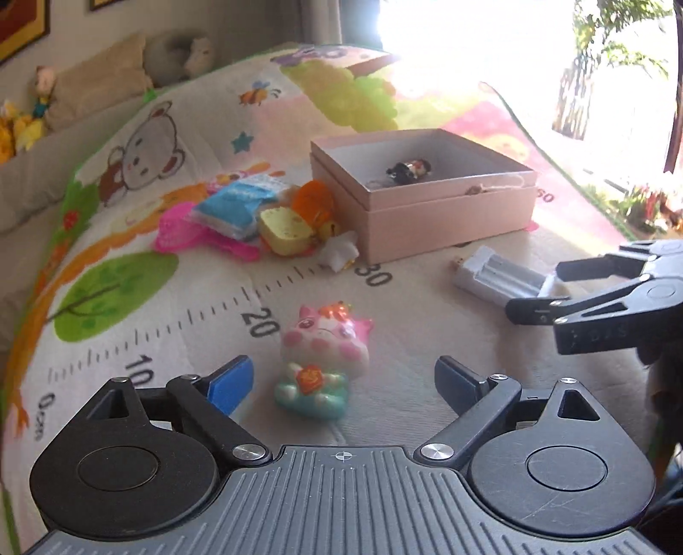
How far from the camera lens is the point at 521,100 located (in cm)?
173.9

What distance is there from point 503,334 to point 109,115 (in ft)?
4.363

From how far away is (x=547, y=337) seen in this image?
0.197m

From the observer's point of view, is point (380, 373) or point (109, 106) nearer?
point (380, 373)

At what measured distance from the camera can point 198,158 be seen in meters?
0.562

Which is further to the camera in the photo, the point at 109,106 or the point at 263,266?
the point at 109,106

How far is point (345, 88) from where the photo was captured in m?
0.544

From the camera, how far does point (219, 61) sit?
3.398 ft

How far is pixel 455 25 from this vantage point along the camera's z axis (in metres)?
1.703

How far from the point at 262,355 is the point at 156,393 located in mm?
123

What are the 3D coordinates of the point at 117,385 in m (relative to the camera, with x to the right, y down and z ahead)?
(-0.072, 0.033, 0.080)

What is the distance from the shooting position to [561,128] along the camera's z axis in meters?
1.435

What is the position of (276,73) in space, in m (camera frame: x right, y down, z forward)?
(-0.138, -0.438, 0.558)

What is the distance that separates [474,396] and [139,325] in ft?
0.843

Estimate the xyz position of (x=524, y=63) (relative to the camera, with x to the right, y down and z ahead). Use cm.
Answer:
(125.4, -150.1, 154.7)

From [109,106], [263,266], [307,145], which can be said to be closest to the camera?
[263,266]

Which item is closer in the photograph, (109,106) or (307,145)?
(307,145)

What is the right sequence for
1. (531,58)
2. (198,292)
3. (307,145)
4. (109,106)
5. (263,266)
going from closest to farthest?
(198,292) < (263,266) < (307,145) < (109,106) < (531,58)

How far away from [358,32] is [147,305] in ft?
4.062

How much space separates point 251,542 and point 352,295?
21.7cm

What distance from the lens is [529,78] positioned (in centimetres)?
156.3

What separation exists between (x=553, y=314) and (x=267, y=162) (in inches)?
20.33

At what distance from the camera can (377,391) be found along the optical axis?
0.595 feet
